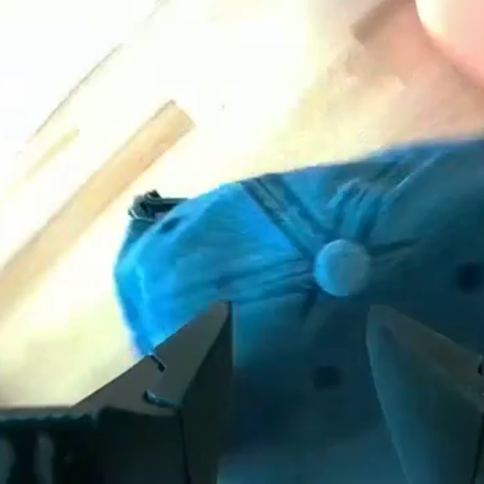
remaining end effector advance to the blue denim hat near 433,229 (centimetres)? Close to 4.8 centimetres.
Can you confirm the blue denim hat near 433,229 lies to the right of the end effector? yes
